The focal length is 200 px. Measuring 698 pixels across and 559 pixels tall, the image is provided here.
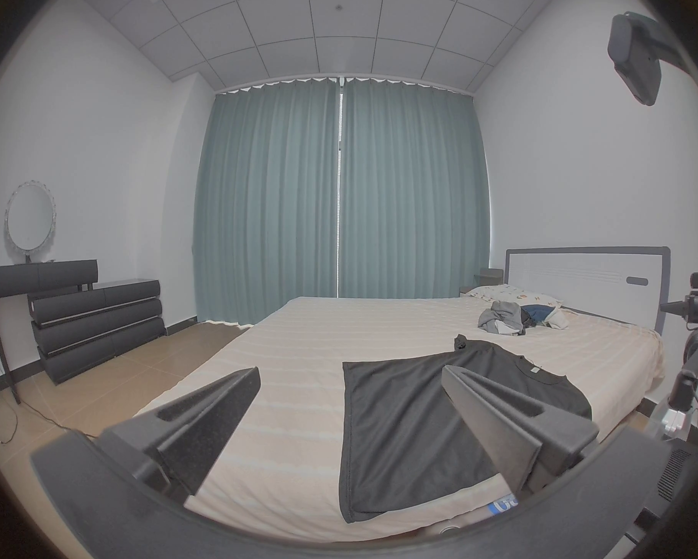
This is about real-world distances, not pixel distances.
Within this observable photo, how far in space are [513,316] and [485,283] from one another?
4.450ft

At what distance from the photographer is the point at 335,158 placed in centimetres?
181.1

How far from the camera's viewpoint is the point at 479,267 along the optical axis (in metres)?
1.98

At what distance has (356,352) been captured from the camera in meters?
0.66

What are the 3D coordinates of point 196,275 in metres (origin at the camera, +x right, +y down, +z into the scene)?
(-1.731, -0.040, 1.917)

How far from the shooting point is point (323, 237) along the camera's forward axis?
1.90 metres

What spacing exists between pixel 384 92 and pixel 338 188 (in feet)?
4.53

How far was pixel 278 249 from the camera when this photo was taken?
1904mm

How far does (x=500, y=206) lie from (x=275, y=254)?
239.7cm

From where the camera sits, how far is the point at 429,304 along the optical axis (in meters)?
1.41

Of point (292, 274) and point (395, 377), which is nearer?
point (395, 377)

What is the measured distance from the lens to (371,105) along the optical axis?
1.75 metres

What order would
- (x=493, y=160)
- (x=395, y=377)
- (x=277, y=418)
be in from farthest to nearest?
(x=493, y=160) > (x=395, y=377) > (x=277, y=418)

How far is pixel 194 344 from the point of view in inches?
58.28

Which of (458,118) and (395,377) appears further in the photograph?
(458,118)

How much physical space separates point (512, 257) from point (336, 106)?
2.40 m

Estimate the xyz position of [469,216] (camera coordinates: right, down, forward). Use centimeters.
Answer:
(132.3, -68.7, 190.8)

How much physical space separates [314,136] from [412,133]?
1061mm

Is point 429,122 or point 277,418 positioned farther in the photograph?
point 429,122

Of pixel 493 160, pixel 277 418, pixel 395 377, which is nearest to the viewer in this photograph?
pixel 277 418

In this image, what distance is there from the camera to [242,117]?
5.653 ft

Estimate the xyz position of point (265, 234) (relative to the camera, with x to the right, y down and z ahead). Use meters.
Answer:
(-0.840, -0.447, 1.884)

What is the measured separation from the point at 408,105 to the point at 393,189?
113.2cm
